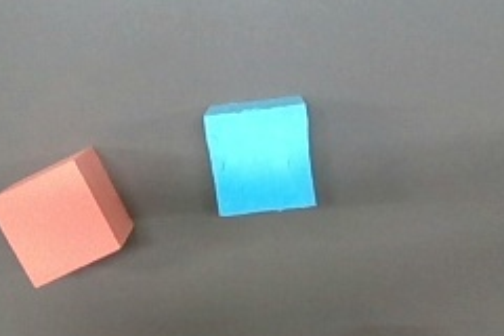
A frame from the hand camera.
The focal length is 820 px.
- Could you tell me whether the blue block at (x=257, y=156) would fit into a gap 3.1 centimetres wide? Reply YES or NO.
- NO.
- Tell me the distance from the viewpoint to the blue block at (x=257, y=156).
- 47.4 centimetres.
